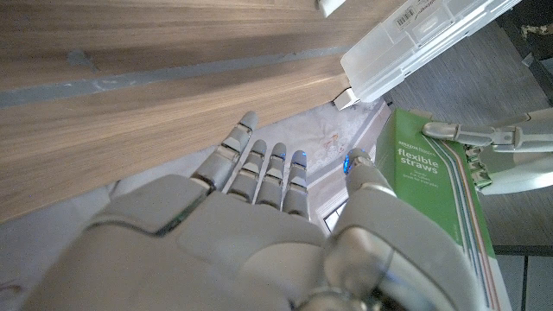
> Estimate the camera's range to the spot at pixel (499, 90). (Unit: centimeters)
The depth is 129.8 cm.
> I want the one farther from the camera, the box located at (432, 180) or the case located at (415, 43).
The case lies farther out.
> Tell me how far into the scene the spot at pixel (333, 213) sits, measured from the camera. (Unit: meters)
0.562 m or so.
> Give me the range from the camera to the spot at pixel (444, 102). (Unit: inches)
That's 58.1 in.
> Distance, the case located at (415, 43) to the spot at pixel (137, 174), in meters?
Somewhere around 0.576 m.
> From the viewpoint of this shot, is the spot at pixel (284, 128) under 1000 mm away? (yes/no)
yes
